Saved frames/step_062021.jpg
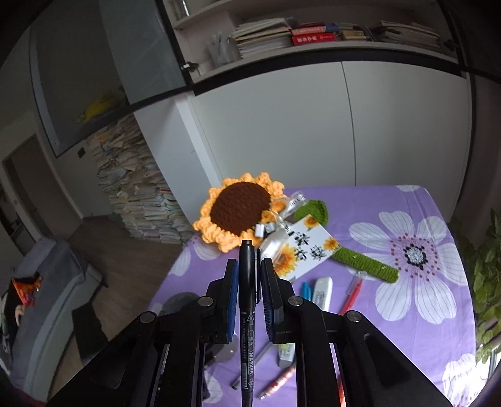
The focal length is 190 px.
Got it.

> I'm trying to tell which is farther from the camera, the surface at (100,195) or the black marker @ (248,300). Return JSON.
{"result": "surface at (100,195)"}
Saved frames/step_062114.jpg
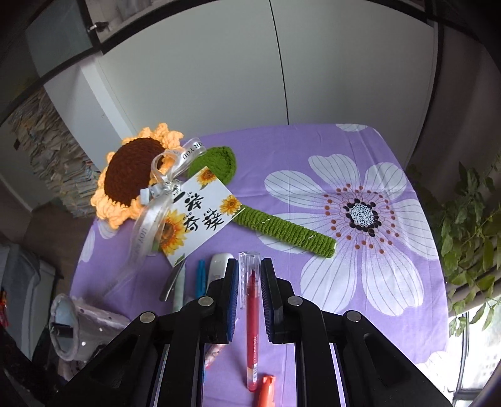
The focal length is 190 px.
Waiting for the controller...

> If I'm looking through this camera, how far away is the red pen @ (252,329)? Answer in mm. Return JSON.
{"result_mm": 124}
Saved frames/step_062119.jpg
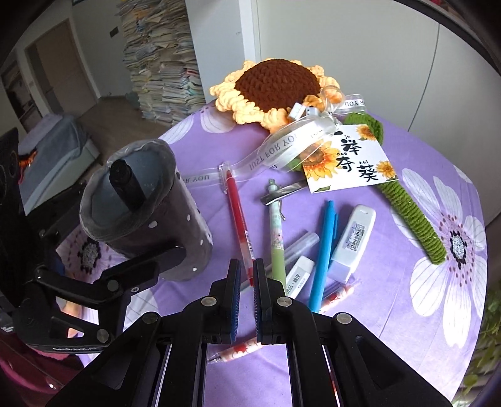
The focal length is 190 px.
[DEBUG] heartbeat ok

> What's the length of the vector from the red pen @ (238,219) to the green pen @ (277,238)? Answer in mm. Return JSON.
{"result_mm": 40}
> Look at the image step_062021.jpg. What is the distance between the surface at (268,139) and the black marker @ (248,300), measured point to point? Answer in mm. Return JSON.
{"result_mm": 605}
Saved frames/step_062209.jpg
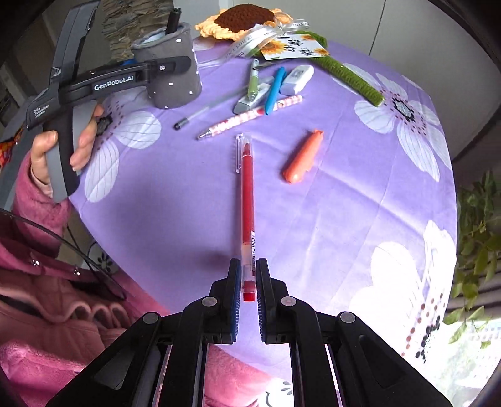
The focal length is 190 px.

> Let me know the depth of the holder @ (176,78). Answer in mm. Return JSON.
{"result_mm": 165}
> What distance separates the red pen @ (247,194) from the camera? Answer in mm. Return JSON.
{"result_mm": 149}
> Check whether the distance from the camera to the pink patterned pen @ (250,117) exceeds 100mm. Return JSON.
{"result": true}
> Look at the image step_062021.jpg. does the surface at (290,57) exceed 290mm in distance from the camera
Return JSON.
{"result": true}
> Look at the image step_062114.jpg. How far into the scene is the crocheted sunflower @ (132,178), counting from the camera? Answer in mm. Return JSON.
{"result_mm": 251}
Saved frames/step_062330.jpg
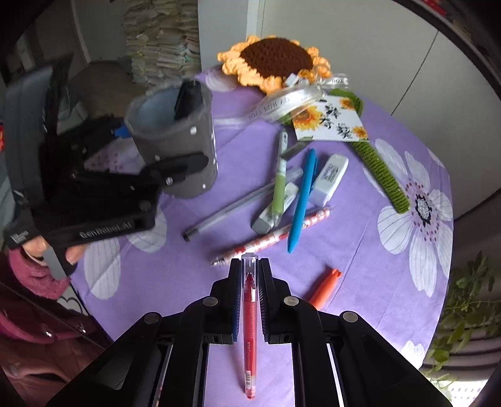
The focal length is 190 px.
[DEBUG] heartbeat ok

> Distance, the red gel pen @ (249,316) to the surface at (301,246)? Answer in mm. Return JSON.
{"result_mm": 90}
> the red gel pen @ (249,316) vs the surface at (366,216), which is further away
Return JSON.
{"result": "surface at (366,216)"}
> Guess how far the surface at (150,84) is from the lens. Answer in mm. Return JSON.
{"result_mm": 1074}
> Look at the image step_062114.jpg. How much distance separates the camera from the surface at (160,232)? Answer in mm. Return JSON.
{"result_mm": 214}
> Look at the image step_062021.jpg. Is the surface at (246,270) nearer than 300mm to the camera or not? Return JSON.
{"result": true}
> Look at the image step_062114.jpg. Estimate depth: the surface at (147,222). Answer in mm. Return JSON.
{"result_mm": 201}
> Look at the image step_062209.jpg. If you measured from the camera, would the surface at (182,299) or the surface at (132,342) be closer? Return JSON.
{"result": "surface at (132,342)"}
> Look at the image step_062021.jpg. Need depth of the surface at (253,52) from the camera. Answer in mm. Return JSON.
{"result_mm": 475}
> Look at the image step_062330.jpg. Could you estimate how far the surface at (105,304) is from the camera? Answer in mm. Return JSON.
{"result_mm": 144}
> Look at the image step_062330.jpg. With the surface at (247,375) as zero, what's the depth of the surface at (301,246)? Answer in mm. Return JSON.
{"result_mm": 64}
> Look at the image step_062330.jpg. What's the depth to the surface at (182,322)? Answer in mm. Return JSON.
{"result_mm": 64}
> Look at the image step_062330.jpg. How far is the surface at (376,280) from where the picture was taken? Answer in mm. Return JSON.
{"result_mm": 173}
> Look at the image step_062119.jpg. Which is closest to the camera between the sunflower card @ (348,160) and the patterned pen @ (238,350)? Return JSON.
{"result": "patterned pen"}
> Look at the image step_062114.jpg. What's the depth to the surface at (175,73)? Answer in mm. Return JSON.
{"result_mm": 408}
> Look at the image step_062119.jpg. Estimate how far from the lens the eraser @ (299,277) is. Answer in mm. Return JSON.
{"result_mm": 145}
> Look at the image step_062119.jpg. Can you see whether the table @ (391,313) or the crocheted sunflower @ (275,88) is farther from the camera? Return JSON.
{"result": "crocheted sunflower"}
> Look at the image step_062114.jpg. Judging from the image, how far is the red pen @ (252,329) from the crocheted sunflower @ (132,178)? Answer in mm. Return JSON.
{"result_mm": 260}
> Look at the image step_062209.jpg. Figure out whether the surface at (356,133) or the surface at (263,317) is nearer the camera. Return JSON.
{"result": "surface at (263,317)"}
